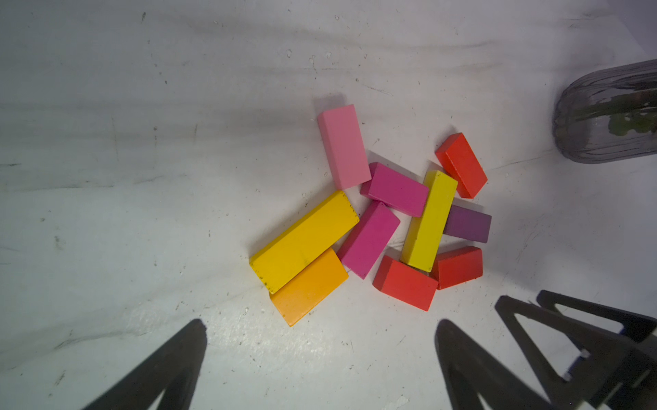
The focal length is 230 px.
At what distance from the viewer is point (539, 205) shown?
291 millimetres

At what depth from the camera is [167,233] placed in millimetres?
160

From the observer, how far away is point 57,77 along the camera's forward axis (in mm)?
138

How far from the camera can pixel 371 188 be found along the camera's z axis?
194 millimetres

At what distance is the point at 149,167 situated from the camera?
155mm

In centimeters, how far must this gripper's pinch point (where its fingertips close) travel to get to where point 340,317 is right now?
12.3

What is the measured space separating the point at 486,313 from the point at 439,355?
0.238 m

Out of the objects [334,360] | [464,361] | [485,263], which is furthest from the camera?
[485,263]

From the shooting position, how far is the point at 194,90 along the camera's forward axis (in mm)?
161

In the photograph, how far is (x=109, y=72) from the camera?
0.145 metres

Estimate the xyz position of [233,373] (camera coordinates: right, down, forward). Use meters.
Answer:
(-0.071, 0.126, 0.180)

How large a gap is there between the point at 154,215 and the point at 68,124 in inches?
2.72

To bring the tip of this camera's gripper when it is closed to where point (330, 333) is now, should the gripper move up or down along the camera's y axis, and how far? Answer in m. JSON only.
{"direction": "down", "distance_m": 0.060}

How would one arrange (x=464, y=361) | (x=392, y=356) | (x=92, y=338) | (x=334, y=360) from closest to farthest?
(x=464, y=361)
(x=92, y=338)
(x=334, y=360)
(x=392, y=356)

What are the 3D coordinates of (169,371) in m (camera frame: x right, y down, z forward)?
(-0.049, 0.050, 0.073)

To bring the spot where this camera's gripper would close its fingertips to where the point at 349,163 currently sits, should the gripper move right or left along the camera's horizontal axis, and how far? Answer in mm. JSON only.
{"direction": "right", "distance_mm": 21}

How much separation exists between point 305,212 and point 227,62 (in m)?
0.119

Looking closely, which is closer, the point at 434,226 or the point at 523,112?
the point at 434,226

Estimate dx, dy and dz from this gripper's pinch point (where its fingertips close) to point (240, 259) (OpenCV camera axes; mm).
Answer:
(-64, -9, 82)

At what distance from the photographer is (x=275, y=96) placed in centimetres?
17.8

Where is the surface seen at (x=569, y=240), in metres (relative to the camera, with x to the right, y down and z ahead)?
(0.340, 0.050, 0.317)

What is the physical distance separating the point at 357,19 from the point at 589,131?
29.5 centimetres

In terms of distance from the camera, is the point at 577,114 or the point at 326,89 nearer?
the point at 326,89

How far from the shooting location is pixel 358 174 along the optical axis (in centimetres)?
18.9

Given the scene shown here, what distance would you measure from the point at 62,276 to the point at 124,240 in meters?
0.038

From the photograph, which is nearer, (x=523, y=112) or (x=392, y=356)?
(x=392, y=356)

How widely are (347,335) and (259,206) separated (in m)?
0.136
